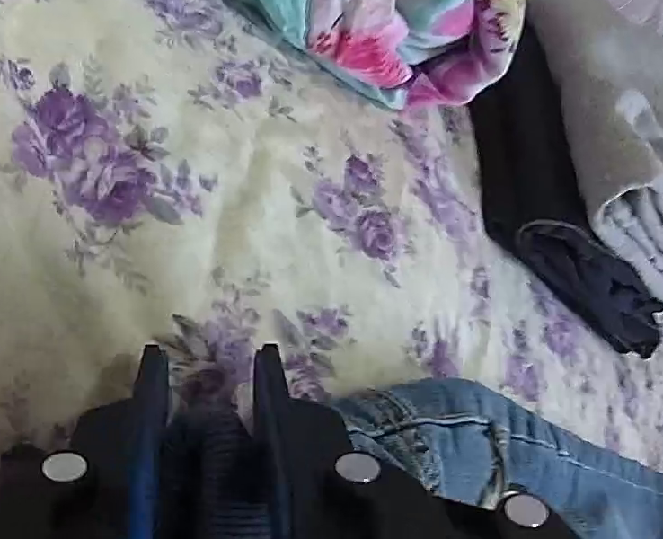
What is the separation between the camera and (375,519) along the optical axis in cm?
7.3

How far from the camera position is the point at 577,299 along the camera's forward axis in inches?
14.83

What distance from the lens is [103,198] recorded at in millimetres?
134

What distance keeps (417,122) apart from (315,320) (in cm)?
14.4

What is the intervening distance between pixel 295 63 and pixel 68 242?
0.428 ft

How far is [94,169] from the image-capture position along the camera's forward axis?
5.29 inches

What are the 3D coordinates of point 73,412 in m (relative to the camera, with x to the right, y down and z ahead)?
(-0.056, 0.033, 0.111)

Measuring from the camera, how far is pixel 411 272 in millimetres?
214

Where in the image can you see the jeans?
[505,446]

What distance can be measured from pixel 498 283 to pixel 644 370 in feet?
1.111

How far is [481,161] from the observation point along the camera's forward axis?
1.133 ft

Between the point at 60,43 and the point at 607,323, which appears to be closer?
the point at 60,43

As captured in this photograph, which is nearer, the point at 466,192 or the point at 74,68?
the point at 74,68

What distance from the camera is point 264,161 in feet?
0.589

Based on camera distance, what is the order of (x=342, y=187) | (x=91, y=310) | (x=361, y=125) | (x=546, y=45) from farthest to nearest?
(x=546, y=45) > (x=361, y=125) > (x=342, y=187) > (x=91, y=310)

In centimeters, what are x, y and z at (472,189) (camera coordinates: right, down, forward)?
(8.5, -4.6, 32.3)

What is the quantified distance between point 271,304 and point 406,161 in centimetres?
11.5

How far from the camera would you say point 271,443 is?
0.092 metres
